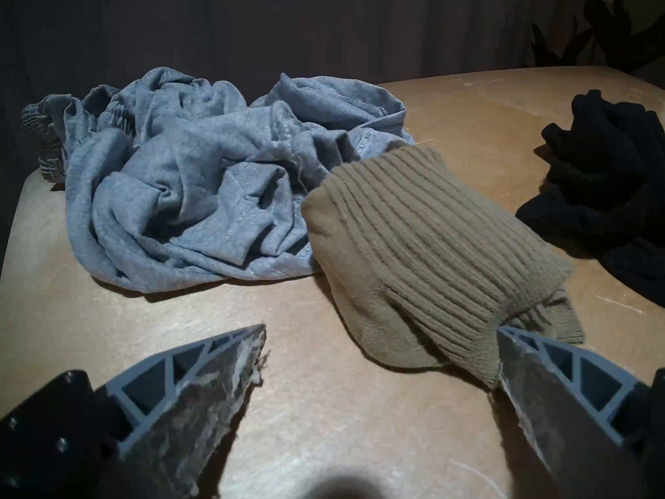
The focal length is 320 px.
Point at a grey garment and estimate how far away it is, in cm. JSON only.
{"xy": [189, 183], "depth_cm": 12.7}
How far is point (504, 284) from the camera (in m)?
0.101
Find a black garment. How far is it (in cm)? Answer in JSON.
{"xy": [615, 198], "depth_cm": 14.7}
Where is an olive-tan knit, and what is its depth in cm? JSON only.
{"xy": [428, 266], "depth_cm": 10.6}
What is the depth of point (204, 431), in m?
0.073
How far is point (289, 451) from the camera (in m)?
0.090
